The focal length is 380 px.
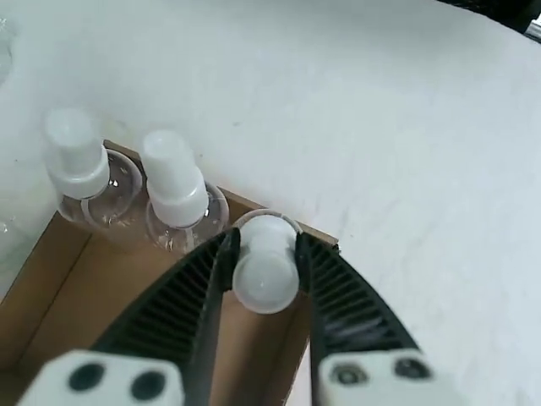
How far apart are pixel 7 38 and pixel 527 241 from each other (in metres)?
0.454

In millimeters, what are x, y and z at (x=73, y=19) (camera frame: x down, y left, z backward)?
(-160, 180, -332)

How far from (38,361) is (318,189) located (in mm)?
219

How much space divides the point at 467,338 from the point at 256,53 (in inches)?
10.96

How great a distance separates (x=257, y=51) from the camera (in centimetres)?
33.4

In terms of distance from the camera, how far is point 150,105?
12.16 inches

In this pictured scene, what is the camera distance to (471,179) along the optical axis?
0.307m

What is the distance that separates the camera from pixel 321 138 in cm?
31.0

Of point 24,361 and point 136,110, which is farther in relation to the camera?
point 136,110

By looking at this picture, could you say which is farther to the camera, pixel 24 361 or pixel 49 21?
pixel 49 21

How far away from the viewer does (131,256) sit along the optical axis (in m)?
0.264

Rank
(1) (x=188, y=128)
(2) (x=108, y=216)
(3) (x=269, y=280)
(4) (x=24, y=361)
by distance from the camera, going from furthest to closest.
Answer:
(1) (x=188, y=128)
(4) (x=24, y=361)
(2) (x=108, y=216)
(3) (x=269, y=280)

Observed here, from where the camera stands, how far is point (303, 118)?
0.314 m

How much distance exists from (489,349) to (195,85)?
0.976 ft

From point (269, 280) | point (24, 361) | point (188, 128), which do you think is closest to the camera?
point (269, 280)

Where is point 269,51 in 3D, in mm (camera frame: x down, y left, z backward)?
(-133, 9, -335)

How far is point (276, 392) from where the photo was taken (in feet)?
0.754

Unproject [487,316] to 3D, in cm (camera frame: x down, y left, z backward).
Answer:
(8.0, -14.7, -27.1)

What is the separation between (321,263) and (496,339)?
21.5 centimetres

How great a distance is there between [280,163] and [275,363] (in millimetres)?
145

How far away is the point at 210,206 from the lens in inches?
7.39

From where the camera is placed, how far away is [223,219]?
0.194m

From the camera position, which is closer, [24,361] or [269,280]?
[269,280]
